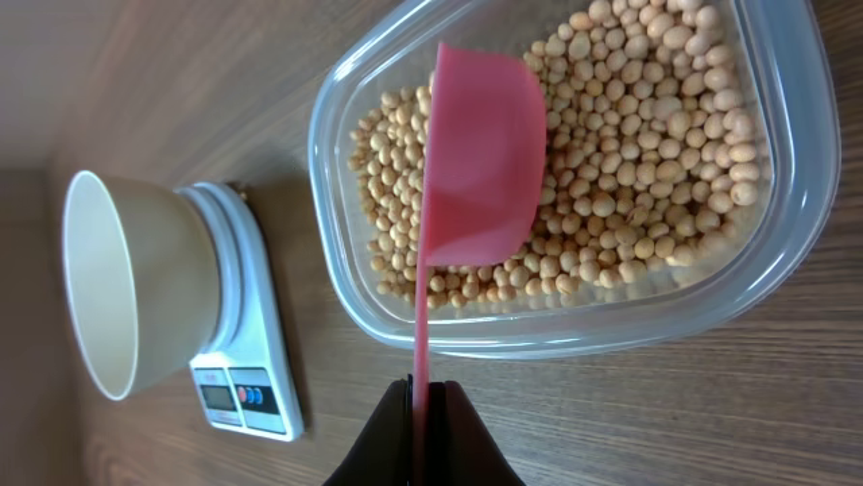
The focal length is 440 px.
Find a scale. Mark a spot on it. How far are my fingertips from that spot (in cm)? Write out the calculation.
Where the fingertips would meet: at (426, 403), depth ≈ 9.5 cm
Scale: at (240, 370), depth ≈ 35.6 cm
Ahead = object depth − fingertip depth = 35.6 − 9.5 = 26.1 cm
Right of the fingertips ≈ -15.2 cm
Down from the fingertips ≈ 7.0 cm
Total distance = √(ahead² + right² + down²) = √(26.1² + (-15.2)² + 7.0²) = 31.0 cm
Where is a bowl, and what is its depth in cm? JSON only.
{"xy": [598, 321], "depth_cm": 11.9}
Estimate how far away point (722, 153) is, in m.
0.124
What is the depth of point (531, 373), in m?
0.209
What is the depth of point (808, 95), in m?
0.084
